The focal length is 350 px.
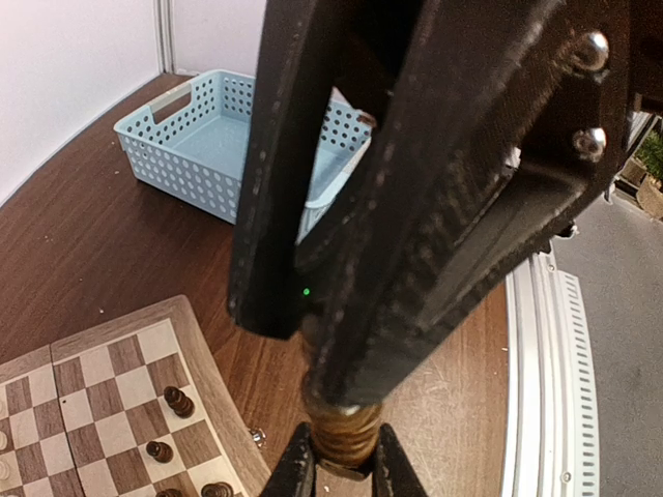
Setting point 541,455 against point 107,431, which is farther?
point 541,455

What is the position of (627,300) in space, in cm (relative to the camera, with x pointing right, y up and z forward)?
(44.2, -6.5, 41.2)

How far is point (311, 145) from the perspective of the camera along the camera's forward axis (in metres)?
0.061

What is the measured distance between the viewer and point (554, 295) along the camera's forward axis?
39.4cm

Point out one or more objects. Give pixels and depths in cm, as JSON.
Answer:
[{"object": "light blue lattice basket", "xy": [206, 145], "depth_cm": 46.8}]

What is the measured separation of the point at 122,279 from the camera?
31.6cm

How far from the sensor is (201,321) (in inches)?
12.04

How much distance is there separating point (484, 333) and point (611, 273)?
30.3 centimetres

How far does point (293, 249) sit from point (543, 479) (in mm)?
344

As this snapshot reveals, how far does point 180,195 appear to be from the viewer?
0.384m

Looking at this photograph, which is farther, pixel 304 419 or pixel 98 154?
pixel 98 154

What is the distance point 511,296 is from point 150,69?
0.817 meters

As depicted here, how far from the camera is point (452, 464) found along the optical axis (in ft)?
0.841

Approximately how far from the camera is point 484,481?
24.7cm

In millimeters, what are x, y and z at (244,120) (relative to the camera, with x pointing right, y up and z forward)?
(-153, 220, 513)

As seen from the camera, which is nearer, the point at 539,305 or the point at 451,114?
the point at 451,114

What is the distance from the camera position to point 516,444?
27.1cm

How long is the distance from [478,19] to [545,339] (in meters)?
0.406
